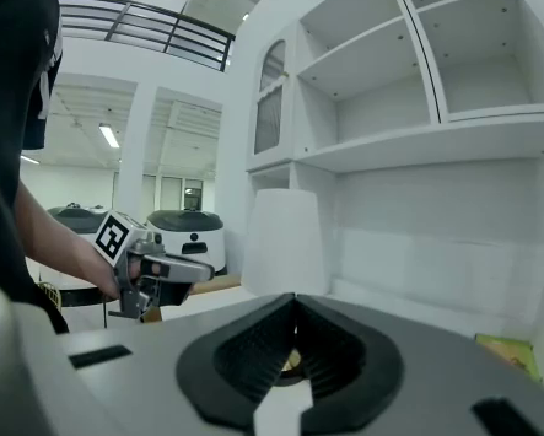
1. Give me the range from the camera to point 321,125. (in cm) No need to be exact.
62 cm
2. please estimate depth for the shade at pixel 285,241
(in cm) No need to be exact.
29 cm
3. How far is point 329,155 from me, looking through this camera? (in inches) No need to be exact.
19 in
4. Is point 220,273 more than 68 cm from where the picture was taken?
yes
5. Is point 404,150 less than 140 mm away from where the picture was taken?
no
